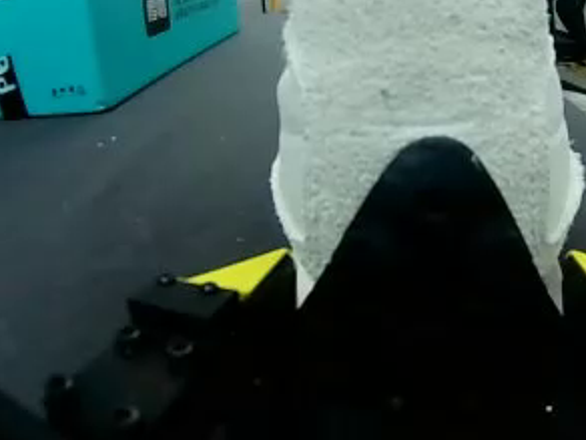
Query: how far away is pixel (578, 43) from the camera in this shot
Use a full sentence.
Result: Seen from the camera, pixel (578, 43) lies at a depth of 1688 mm.
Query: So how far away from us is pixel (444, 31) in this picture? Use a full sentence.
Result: The distance from the camera to pixel (444, 31) is 76 mm.
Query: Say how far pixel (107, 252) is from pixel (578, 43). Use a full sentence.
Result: From pixel (107, 252) to pixel (578, 43) it is 2344 mm.
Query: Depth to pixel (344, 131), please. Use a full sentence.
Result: Pixel (344, 131) is at a depth of 89 mm.
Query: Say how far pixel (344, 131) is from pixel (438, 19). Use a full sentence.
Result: The distance separating pixel (344, 131) and pixel (438, 19) is roughly 31 mm.
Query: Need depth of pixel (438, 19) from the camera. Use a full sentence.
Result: Pixel (438, 19) sits 76 mm from the camera.
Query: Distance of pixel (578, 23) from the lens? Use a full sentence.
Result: Pixel (578, 23) appears at a camera distance of 1608 mm.
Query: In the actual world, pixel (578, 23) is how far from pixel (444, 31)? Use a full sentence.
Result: Measured point to point, pixel (578, 23) and pixel (444, 31) are 2271 mm apart.
